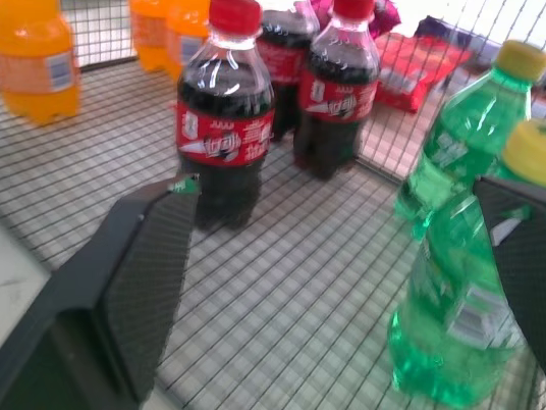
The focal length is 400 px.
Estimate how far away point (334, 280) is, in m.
0.284
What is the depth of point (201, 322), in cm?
23.9
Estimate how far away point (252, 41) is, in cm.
25.0
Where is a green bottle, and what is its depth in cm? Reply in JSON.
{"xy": [472, 129], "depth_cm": 26.6}
